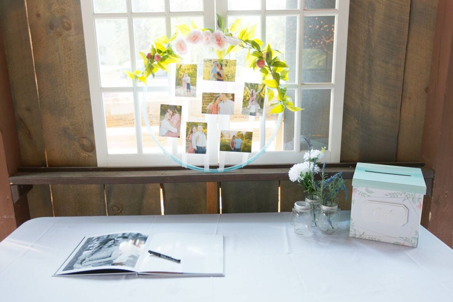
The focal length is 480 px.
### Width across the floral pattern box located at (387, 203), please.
0.25 m.

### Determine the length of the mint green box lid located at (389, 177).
0.25 m.

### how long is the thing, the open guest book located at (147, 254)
0.54 m.

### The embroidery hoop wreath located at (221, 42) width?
0.68 m.

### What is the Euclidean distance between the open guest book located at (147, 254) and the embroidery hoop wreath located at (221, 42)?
0.84 m.

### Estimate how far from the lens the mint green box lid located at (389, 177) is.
1.71 m.

